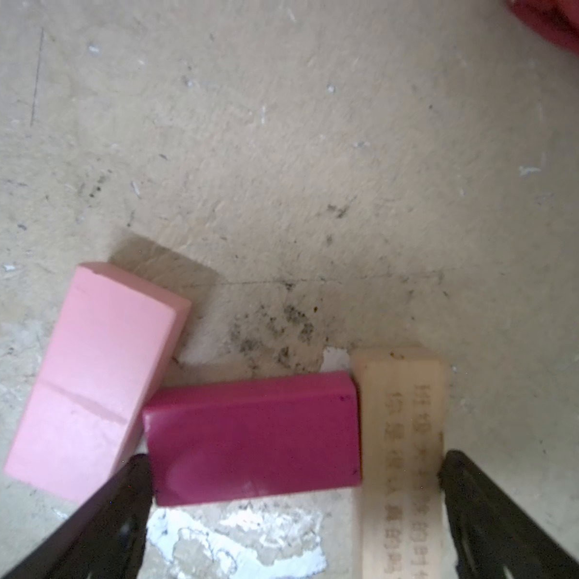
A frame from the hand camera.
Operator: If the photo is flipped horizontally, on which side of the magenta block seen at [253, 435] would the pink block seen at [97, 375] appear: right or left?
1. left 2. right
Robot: 2.
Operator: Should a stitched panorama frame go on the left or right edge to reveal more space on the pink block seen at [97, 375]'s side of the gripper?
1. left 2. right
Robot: 1.
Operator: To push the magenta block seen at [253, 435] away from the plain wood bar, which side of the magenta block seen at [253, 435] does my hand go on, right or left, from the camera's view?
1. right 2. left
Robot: 1.
